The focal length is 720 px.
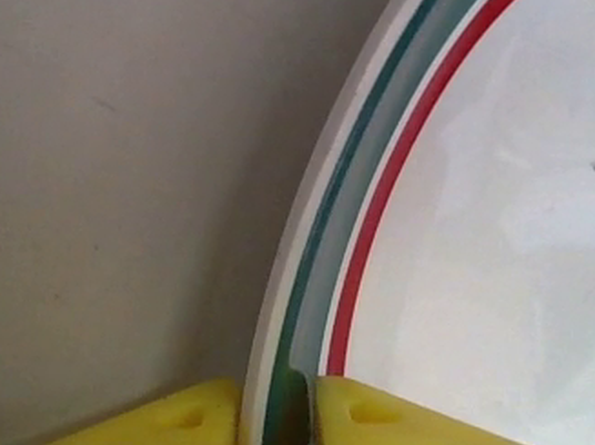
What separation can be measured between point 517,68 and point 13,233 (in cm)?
7.7

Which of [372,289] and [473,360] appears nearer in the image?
[372,289]

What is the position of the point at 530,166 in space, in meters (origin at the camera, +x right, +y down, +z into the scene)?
(0.039, -0.010, 0.122)

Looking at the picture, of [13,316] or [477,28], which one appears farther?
[477,28]

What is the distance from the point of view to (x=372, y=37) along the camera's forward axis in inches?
3.74

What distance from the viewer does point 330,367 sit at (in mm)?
104

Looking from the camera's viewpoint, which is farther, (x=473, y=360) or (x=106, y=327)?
(x=473, y=360)

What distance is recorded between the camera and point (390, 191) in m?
0.102

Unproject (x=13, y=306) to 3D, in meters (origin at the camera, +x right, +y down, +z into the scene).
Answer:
(-0.031, 0.009, 0.079)

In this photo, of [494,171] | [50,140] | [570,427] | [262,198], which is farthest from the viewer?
[570,427]

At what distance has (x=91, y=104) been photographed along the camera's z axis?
0.076 metres

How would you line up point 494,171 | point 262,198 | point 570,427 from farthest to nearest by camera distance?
point 570,427, point 494,171, point 262,198

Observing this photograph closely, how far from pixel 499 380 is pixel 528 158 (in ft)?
0.146

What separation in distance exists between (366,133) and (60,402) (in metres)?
0.050

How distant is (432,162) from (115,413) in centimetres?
5.6

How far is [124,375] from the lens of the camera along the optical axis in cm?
9.1

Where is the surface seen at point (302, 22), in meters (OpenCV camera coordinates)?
(0.001, -0.026, 0.090)

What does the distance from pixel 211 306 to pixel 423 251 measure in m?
0.036

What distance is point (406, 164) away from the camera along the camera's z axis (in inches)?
4.03

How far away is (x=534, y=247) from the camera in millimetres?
132

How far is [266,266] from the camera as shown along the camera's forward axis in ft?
0.327

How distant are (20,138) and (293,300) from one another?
0.125 feet

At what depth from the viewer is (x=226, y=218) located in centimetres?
9.2
